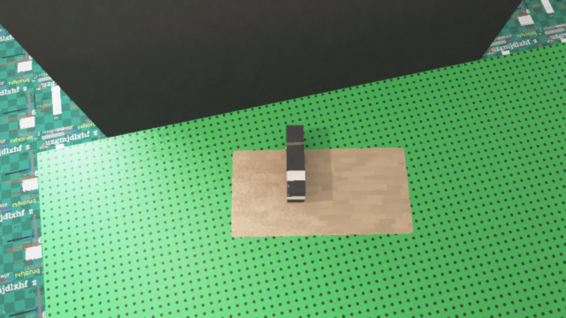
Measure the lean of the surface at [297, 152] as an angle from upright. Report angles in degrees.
About 90 deg
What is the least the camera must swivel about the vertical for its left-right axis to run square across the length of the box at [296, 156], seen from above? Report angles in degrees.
About 1 deg
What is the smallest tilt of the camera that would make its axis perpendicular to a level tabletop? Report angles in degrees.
About 20 deg
